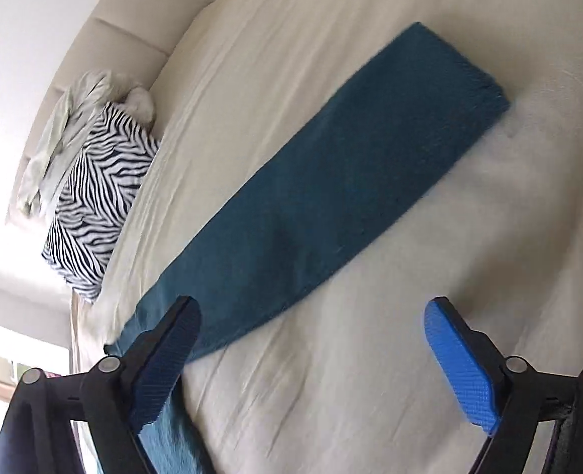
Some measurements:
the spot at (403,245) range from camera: 16.1 cm
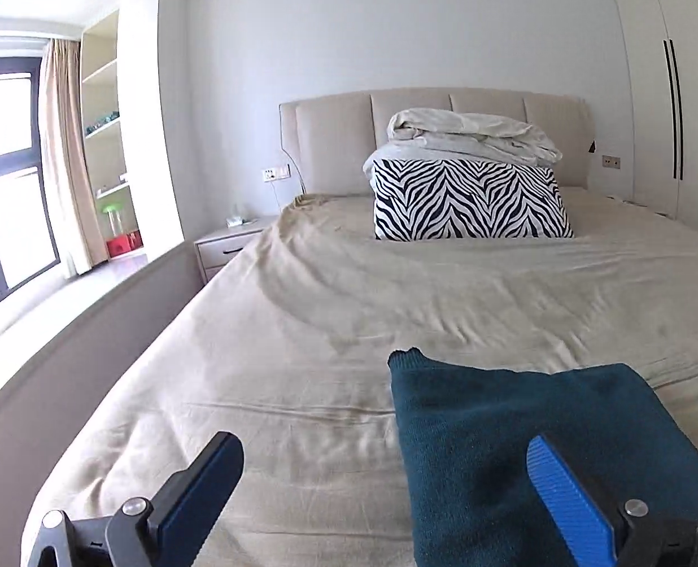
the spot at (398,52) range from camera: 187.0 cm
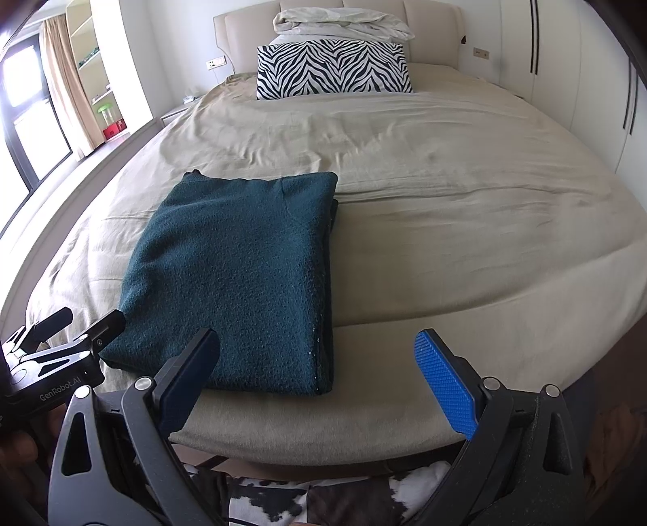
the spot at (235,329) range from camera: 16.5 cm
